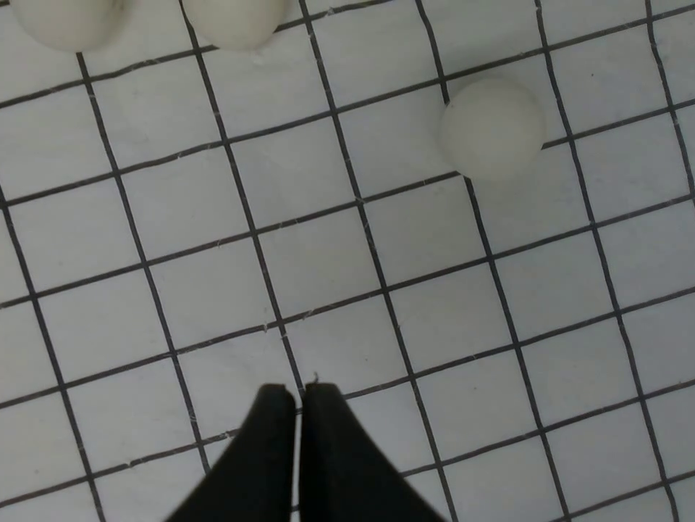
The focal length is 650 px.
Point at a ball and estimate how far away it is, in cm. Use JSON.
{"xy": [493, 125], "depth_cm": 25.1}
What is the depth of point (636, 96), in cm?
28.5
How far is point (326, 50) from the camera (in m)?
0.276
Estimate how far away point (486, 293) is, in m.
0.284
